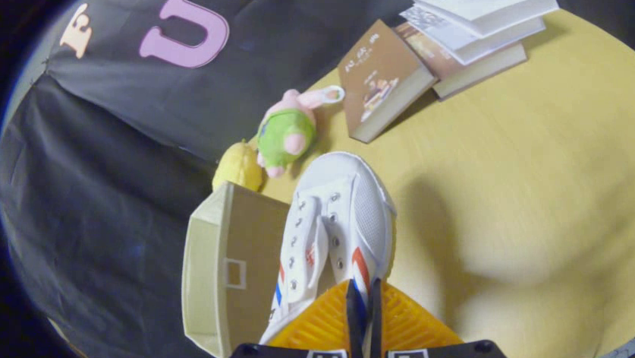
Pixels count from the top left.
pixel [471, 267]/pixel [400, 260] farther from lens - Pixel [400, 260]
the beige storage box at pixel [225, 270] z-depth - 260 mm
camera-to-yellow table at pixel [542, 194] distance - 176 mm
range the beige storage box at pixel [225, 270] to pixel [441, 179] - 290 mm
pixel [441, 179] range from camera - 280 mm
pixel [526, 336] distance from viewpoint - 131 mm
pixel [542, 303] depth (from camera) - 136 mm
